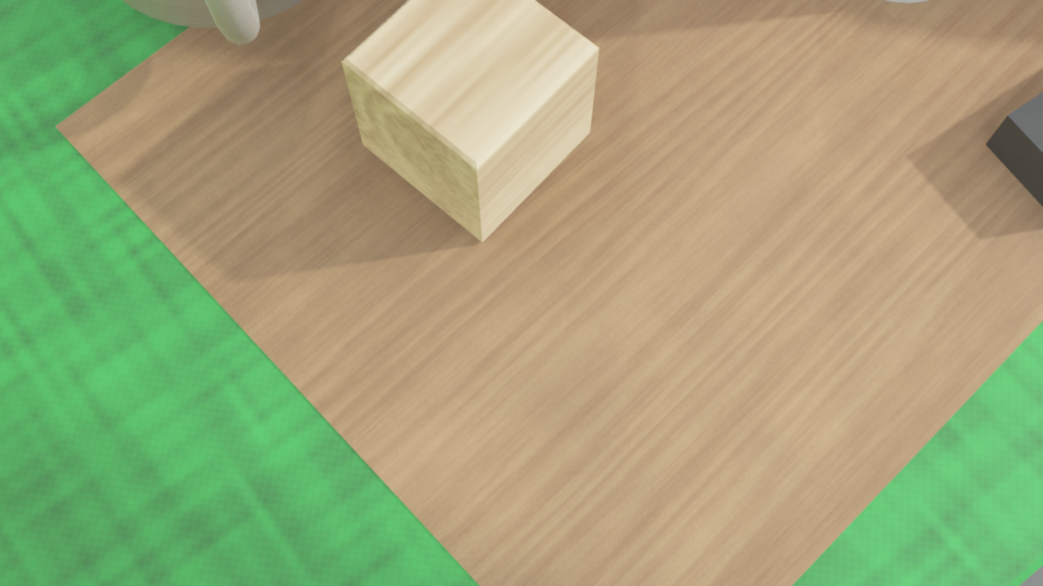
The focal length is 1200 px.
1. I'd like to know the distance between the block located at (473, 101) and the spot at pixel (622, 504).
[A] 10.8 cm
[B] 2.8 cm
[C] 4.3 cm
[D] 6.8 cm
A
2. Checking: how far is the spot at pixel (408, 67) from my camera right now?
[A] 29.7 cm
[B] 63.4 cm
A
3. which one is more distant the spot at pixel (391, 172) or the block located at (473, 101)
[A] the spot at pixel (391, 172)
[B] the block located at (473, 101)
A
4. Of the spot at pixel (260, 16) and the spot at pixel (542, 63), which sits deeper in the scene?
[A] the spot at pixel (260, 16)
[B] the spot at pixel (542, 63)
A
5. 70 cm: is the spot at pixel (183, 205) farther than that from the camera?
[A] No
[B] Yes
A
6. Estimate the distance between the camera and the spot at pixel (622, 504).
[A] 259.1 cm
[B] 62.0 cm
[C] 30.3 cm
[D] 126.7 cm
C
